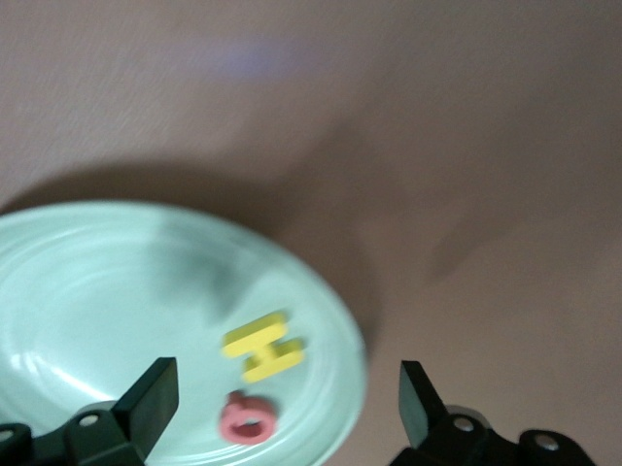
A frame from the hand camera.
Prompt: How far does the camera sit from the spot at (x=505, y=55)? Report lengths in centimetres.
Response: The camera is 14.3 centimetres from the spot at (x=505, y=55).

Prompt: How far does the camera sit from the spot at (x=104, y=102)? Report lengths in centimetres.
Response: The camera is 13.3 centimetres from the spot at (x=104, y=102).

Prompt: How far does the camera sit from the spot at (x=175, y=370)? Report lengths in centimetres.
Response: The camera is 14.7 centimetres from the spot at (x=175, y=370).

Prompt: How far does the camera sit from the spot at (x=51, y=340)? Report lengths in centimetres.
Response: The camera is 17.6 centimetres from the spot at (x=51, y=340).

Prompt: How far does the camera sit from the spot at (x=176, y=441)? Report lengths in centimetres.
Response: The camera is 22.0 centimetres from the spot at (x=176, y=441).

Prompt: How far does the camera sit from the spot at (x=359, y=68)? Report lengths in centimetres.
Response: The camera is 13.9 centimetres from the spot at (x=359, y=68).

